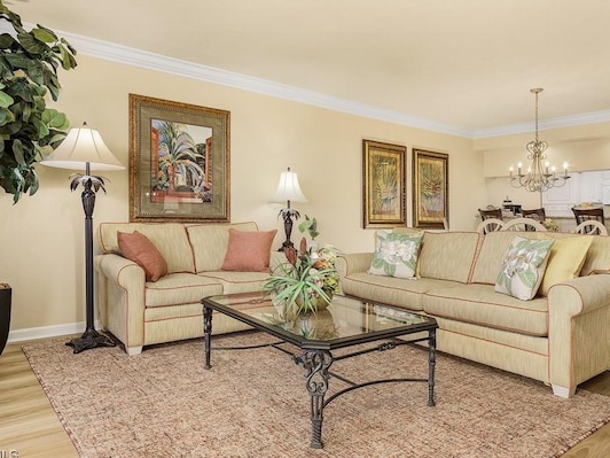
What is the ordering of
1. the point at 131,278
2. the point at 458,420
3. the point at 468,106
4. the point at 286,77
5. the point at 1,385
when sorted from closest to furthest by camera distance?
the point at 458,420 → the point at 1,385 → the point at 131,278 → the point at 286,77 → the point at 468,106

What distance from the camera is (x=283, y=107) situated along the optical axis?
4943 millimetres

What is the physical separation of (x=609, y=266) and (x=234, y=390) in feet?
8.10

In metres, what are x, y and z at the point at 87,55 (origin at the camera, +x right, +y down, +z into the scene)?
(-1.84, -1.47, 3.70)

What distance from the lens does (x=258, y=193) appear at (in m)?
4.77

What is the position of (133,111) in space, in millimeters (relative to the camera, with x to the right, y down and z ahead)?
(-1547, -1057, 3941)

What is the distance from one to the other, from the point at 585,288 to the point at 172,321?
2662mm

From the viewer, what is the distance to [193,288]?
3278mm

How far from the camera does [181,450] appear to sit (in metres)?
1.81

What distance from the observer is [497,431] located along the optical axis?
1.99 meters

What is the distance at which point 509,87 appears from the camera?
16.0ft

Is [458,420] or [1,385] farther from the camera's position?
[1,385]

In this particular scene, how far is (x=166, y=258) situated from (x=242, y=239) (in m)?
0.69

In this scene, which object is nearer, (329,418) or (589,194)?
(329,418)

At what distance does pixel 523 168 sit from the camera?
269 inches

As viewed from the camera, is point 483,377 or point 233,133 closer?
point 483,377

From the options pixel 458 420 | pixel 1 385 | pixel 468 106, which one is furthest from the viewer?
pixel 468 106

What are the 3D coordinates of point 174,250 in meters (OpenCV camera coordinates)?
(-1.15, 0.19, 3.85)

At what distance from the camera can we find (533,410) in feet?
7.31

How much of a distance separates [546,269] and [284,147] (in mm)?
3022

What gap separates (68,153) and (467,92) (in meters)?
4.20

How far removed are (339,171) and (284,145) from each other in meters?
0.88

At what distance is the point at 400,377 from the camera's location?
2674mm
